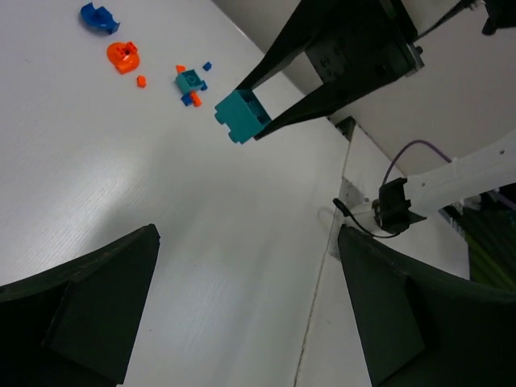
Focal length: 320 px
- the orange lego seen at [122, 54] L/R of the jaws: left
- the orange lego seen at [122, 54] along-axis offset from the fingertips: 38 centimeters
